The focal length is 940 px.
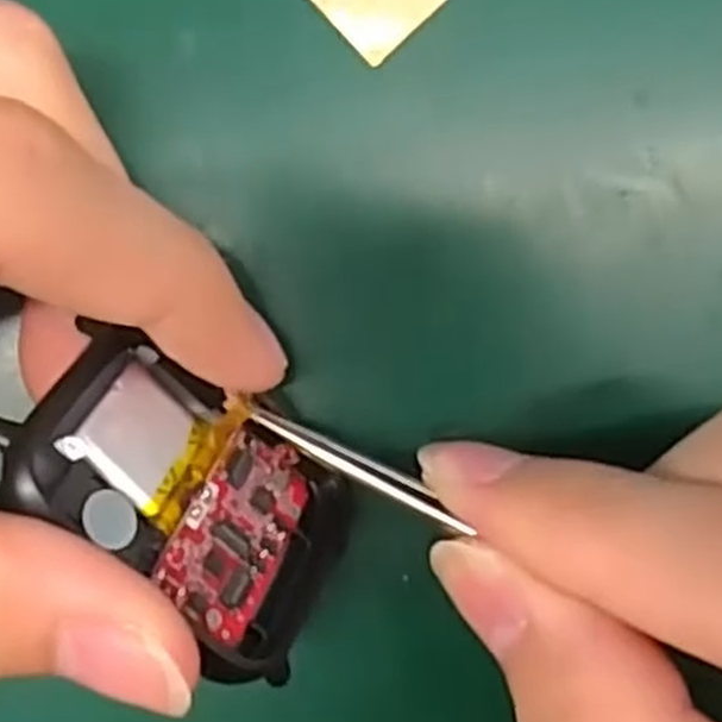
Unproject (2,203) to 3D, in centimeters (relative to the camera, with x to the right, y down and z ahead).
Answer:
(-3.5, -1.5, 8.8)

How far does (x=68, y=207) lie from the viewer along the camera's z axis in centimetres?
9.4

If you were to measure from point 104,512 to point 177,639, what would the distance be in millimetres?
18

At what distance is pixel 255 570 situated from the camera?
12.3 centimetres

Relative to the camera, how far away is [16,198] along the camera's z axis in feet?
0.29

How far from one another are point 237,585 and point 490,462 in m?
0.04

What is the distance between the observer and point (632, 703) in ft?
0.34

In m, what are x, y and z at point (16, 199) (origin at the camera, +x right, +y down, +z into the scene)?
(-0.034, -0.016, 0.089)

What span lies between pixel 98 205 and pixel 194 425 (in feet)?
0.13

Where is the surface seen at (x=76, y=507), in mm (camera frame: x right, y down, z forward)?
(-33, 17, 107)

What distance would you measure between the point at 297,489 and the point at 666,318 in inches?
5.14

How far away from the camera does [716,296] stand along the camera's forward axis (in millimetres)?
225

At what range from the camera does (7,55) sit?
0.10 m

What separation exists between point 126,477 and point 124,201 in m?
0.04

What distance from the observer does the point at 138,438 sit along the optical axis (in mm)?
120

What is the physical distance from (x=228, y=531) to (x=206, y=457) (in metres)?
0.01

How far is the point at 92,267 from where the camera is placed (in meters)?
0.10

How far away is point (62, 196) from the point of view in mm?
93
